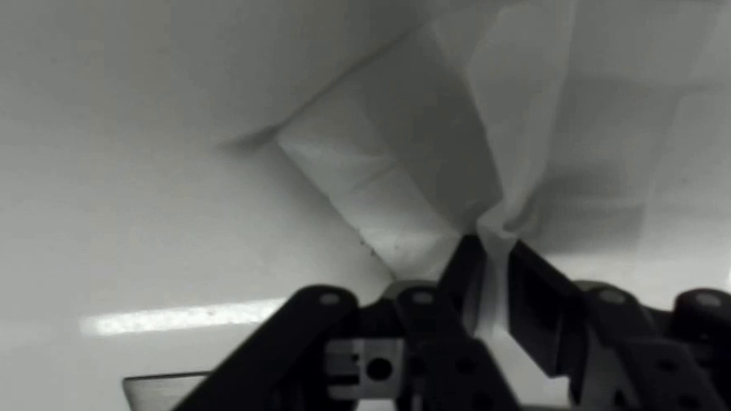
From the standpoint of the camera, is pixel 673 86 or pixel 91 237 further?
pixel 91 237

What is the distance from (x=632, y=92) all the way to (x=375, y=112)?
0.064 meters

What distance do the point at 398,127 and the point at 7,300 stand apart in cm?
14.0

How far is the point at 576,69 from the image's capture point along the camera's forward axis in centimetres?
14.9

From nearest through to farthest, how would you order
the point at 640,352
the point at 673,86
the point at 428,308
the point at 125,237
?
the point at 640,352
the point at 428,308
the point at 673,86
the point at 125,237

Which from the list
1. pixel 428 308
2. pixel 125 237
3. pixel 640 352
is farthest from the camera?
pixel 125 237

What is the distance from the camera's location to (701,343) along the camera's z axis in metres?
0.122

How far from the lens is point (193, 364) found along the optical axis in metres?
0.197

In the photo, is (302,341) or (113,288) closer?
(302,341)

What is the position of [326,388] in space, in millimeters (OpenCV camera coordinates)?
(-7, 36, 118)

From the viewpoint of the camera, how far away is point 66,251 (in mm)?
188

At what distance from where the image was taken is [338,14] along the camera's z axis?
0.151 m

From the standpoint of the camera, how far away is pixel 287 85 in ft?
0.523

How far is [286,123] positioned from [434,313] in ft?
0.235

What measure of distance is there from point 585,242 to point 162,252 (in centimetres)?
12.3

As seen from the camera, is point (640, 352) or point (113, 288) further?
point (113, 288)

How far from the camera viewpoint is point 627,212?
0.164m

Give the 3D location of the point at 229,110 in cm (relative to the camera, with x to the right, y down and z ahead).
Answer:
(-3.6, -2.5, 16.4)

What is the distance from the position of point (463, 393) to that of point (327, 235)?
92mm

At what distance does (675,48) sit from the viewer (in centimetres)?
14.4

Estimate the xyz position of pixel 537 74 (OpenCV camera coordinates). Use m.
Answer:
(0.042, -0.032, 0.150)

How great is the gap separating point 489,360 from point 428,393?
1.1 centimetres

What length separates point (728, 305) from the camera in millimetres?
122
